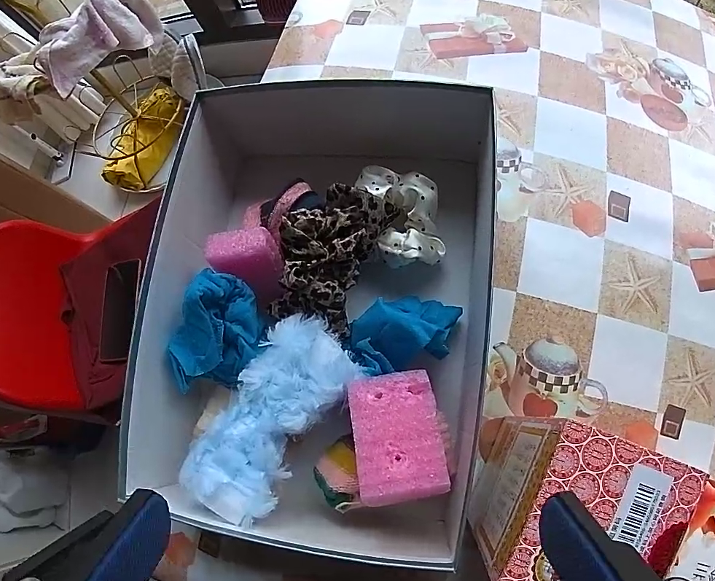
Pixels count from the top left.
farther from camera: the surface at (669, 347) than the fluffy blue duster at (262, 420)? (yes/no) yes
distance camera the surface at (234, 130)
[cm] around 33.5 cm
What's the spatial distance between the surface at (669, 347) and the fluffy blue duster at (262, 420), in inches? around 12.0 in
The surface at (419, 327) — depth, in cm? around 25.4 cm
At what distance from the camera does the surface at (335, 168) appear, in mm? around 362 mm
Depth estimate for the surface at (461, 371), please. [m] around 0.309 m
